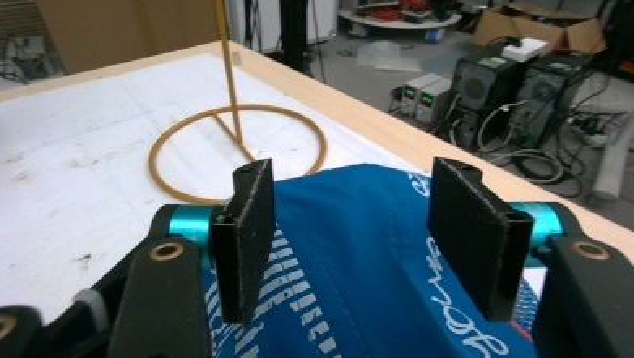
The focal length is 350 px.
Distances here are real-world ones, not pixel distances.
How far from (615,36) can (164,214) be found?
9.490 feet

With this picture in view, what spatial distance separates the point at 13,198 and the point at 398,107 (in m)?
1.70

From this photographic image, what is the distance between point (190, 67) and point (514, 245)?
0.50m

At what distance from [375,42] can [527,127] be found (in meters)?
1.45

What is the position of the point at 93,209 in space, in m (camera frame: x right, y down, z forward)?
(-0.169, 0.023, 0.265)

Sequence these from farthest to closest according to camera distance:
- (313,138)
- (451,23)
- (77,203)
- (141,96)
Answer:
(451,23) → (141,96) → (313,138) → (77,203)

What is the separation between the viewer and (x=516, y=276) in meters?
0.07

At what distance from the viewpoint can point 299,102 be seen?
1.335 ft

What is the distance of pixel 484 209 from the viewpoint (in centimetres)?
7.8

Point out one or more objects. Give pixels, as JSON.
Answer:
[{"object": "blue fabric", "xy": [354, 287]}]

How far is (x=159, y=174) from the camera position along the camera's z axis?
0.981 ft

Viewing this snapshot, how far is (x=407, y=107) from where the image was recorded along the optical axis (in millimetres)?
1710

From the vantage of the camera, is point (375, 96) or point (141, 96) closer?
point (141, 96)

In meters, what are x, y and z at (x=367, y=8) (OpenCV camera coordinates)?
(0.392, -1.327, 2.713)

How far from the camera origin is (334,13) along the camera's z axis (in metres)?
2.40

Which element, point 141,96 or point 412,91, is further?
point 412,91

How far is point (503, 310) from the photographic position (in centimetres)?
7.6

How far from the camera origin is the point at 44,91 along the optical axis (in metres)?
0.42
